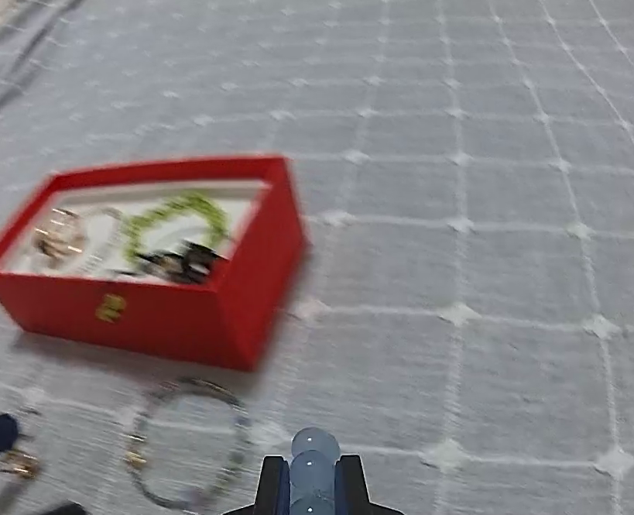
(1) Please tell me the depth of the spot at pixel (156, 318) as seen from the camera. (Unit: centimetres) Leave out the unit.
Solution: 21.4
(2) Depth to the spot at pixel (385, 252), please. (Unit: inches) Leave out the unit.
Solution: 10.6
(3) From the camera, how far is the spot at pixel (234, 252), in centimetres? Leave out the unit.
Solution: 20.4
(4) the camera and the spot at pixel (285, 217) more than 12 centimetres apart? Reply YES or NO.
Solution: YES.
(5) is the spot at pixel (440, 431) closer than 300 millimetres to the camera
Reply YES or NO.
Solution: YES.
